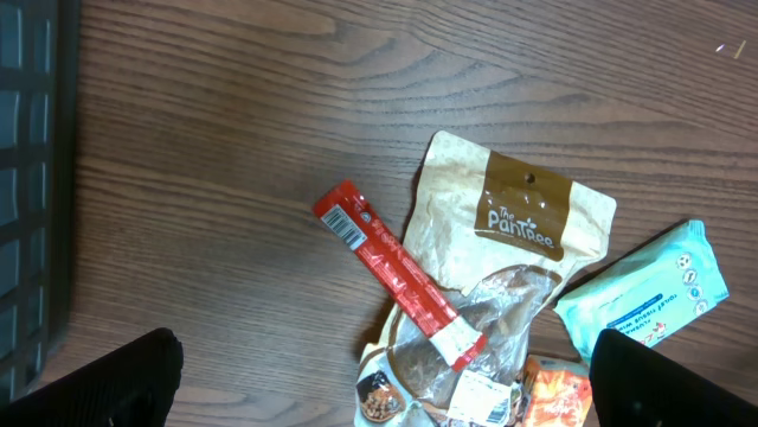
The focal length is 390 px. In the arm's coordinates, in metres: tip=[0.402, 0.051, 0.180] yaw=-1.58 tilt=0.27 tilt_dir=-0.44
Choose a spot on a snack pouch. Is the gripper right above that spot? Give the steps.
Snack pouch: at (509, 227)
Going straight down, the gripper lands at: (350, 209)
Gap right in the image ≈ 0.109 m
Gap up in the image ≈ -0.009 m
Image right, in the arm's axes = (cos(yaw), sin(yaw)) = (cos(-1.58), sin(-1.58)) = (-0.009, -1.000)
Image up, in the arm's axes = (-sin(yaw), cos(yaw)) = (1.000, -0.009)
Move = gap right · image right + gap up · image up = 0.109 · (-0.009, -1.000) + (-0.009) · (1.000, -0.009) = (-0.010, -0.109) m
Target = tip + move = (0.402, 0.051) + (-0.010, -0.109) = (0.392, -0.058) m
Length of the move = √((-0.010)² + (-0.109)²) = 0.109 m
Lined up (within 0.02 m)? 0.109 ≥ 0.02, so no
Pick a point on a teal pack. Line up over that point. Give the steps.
Teal pack: at (661, 286)
Going straight down, the gripper lands at: (350, 209)
Gap right in the image ≈ 0.238 m
Gap up in the image ≈ -0.059 m
Image right, in the arm's axes = (cos(yaw), sin(yaw)) = (cos(-1.58), sin(-1.58)) = (-0.009, -1.000)
Image up, in the arm's axes = (-sin(yaw), cos(yaw)) = (1.000, -0.009)
Move = gap right · image right + gap up · image up = 0.238 · (-0.009, -1.000) + (-0.059) · (1.000, -0.009) = (-0.061, -0.237) m
Target = tip + move = (0.402, 0.051) + (-0.061, -0.237) = (0.341, -0.186) m
Length of the move = √((-0.061)² + (-0.237)²) = 0.245 m
Lined up to begin with (within 0.02 m)? 0.245 ≥ 0.02, so no
